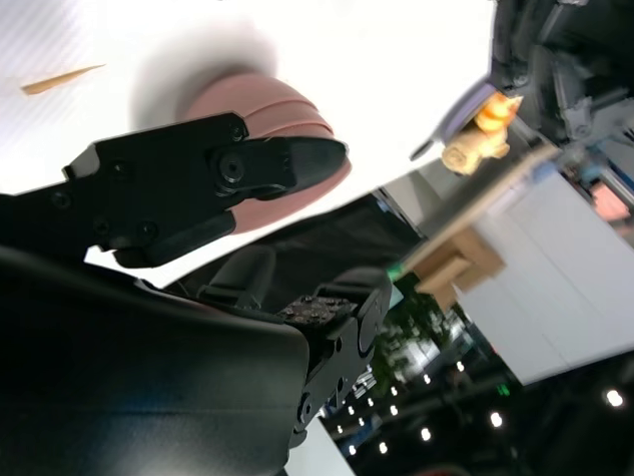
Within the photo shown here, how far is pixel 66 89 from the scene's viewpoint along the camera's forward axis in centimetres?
22.6

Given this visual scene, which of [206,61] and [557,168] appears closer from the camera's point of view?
[206,61]

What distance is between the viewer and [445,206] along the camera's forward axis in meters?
2.045

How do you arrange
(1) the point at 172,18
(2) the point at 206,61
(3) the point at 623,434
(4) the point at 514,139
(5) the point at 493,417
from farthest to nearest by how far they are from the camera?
(5) the point at 493,417 > (3) the point at 623,434 > (4) the point at 514,139 > (2) the point at 206,61 > (1) the point at 172,18

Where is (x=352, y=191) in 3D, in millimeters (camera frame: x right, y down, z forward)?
(64, -84, 720)

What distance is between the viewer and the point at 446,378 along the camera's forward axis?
172.68 inches

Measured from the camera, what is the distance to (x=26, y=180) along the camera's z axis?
256 mm

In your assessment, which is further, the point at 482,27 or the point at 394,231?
the point at 394,231

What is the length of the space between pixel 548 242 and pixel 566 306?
34.7 cm

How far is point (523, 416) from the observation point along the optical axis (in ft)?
13.291

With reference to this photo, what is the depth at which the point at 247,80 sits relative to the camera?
0.925 ft

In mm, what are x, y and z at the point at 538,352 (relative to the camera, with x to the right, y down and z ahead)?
(1212, 626, 2131)

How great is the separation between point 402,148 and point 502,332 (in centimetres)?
190.4

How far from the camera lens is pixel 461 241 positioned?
7.011ft

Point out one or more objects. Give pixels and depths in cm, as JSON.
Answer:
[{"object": "bowls", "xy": [268, 108], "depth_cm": 25.8}]

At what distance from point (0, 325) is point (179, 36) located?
0.800 feet

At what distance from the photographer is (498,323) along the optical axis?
2221 millimetres

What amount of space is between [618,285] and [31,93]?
2328mm
